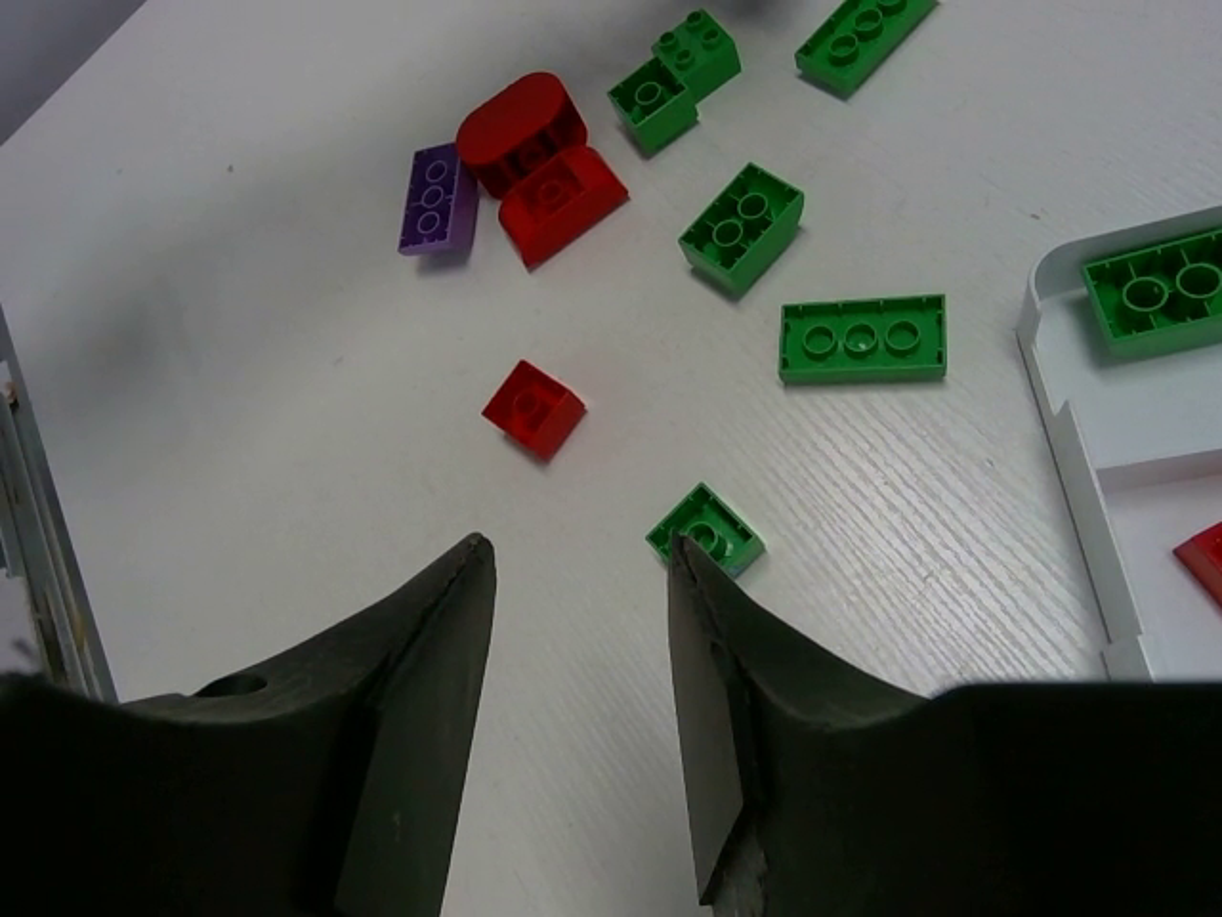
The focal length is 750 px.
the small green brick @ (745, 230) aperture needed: 5.2 centimeters.
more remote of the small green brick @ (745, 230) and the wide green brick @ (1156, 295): The small green brick.
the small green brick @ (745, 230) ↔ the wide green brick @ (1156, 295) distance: 15.5 centimeters.
